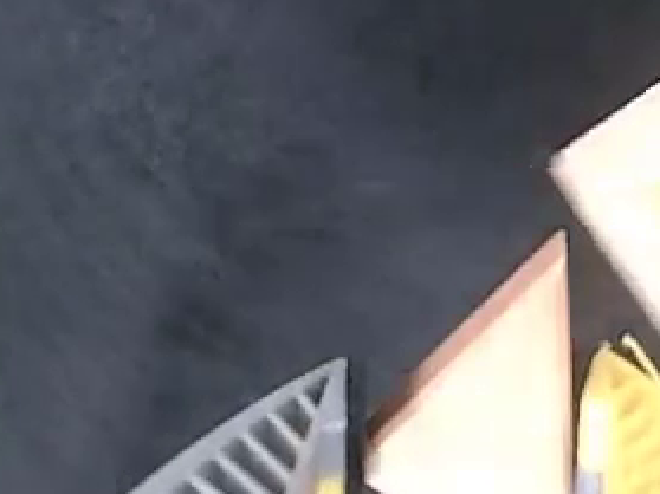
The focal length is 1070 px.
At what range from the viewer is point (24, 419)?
18.2 centimetres

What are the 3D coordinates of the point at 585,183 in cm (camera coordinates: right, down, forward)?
(3.7, -0.9, 15.3)

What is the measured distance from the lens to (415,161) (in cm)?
15.5

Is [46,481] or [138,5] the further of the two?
[46,481]

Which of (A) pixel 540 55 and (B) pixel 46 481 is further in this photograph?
(B) pixel 46 481

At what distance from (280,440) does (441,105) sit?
60mm

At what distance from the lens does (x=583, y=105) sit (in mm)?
149

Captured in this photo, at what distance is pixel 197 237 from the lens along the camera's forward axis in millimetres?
164

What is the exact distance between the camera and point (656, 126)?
149 mm

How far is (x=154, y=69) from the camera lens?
0.15 metres

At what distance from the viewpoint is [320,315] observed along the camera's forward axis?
0.17 meters

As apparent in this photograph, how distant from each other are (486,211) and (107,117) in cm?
5.6

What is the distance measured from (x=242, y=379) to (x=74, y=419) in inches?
1.15

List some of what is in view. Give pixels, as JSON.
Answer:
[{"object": "small wooden triangle", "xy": [493, 469]}]

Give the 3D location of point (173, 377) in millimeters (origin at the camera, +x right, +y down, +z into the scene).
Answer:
(-25, 21, 175)

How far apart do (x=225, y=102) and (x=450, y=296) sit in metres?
0.04

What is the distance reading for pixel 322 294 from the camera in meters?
0.17
